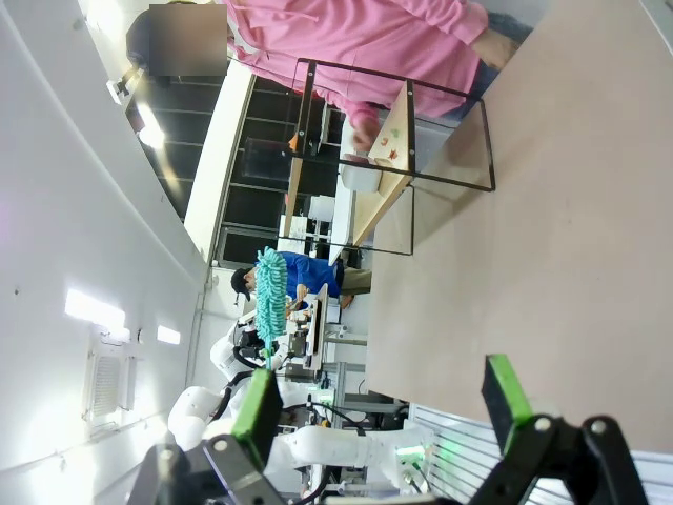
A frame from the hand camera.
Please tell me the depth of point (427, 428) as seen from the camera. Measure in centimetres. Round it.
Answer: approximately 95cm
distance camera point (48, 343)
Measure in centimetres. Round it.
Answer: approximately 191cm
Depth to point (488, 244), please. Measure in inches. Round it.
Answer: approximately 22in
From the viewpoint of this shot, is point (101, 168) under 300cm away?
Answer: yes
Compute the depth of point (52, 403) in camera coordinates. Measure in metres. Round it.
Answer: approximately 1.90m
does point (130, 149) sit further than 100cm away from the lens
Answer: yes
